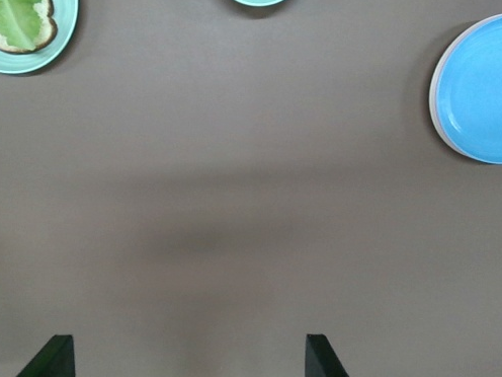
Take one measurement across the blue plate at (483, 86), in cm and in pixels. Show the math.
Physical size ≈ 18.9 cm
Edge pixels: (483, 20), (483, 160)
Apparent size = 160 − 20 = 140 px
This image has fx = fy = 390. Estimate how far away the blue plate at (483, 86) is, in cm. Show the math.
Distance from the camera = focal length × physical size ÷ apparent size = 390 × 18.9 ÷ 140 = 52.6 cm
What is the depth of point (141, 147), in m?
0.586
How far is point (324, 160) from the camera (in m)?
0.586
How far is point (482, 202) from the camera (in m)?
0.599
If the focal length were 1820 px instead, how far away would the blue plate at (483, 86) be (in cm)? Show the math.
Distance from the camera = focal length × physical size ÷ apparent size = 1820 × 18.9 ÷ 140 = 245.7 cm
